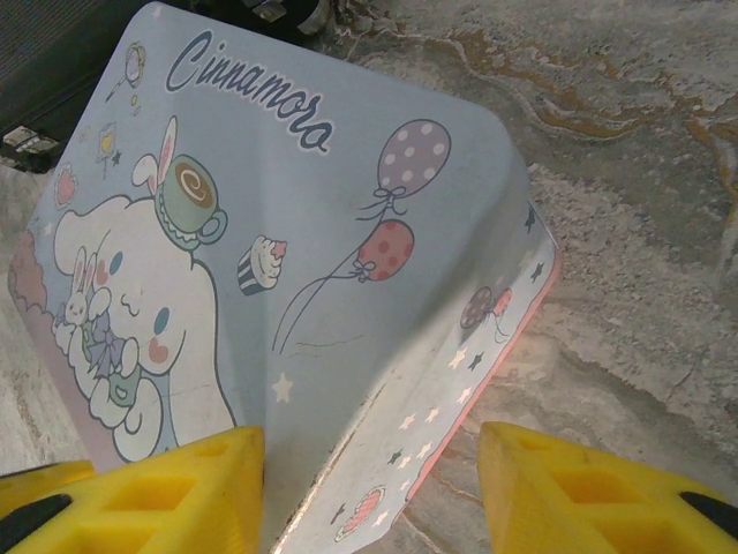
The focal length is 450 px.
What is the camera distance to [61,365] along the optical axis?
0.470 ft

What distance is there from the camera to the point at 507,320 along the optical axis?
4.69 inches

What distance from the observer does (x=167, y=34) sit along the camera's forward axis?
15.3 centimetres

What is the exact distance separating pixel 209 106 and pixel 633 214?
13.0 centimetres

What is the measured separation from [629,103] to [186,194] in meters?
0.140

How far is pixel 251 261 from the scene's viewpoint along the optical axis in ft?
0.348

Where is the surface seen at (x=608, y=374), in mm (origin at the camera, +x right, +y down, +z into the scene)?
(69, 28, 130)

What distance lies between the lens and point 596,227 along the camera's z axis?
14.1 cm

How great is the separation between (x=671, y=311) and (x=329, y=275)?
0.325 feet

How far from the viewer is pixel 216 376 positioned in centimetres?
10.4

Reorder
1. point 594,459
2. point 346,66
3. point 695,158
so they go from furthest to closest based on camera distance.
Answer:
point 695,158, point 346,66, point 594,459

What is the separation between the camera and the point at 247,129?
0.117 m

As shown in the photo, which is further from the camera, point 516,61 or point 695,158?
point 516,61

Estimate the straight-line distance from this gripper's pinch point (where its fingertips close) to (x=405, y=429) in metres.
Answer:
0.012

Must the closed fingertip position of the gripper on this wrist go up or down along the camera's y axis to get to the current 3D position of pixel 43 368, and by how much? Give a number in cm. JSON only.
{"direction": "down", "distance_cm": 2.6}

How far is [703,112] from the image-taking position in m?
0.132

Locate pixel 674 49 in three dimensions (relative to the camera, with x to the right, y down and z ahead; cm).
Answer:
(9.5, -7.2, 14.0)

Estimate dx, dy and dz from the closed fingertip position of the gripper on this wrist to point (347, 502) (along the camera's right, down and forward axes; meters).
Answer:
(-0.006, 0.015, 0.008)

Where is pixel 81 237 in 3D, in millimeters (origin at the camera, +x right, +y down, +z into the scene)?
(-100, -14, 155)

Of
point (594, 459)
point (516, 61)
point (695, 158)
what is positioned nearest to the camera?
point (594, 459)

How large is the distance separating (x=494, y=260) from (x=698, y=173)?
8.6 centimetres

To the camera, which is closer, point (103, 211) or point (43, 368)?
point (103, 211)

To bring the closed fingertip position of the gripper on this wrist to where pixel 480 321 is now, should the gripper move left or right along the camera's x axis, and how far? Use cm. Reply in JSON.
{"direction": "right", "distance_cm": 2.4}

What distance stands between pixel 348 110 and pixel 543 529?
0.285 ft

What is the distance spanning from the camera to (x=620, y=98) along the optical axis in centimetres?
14.5

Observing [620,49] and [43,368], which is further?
[43,368]
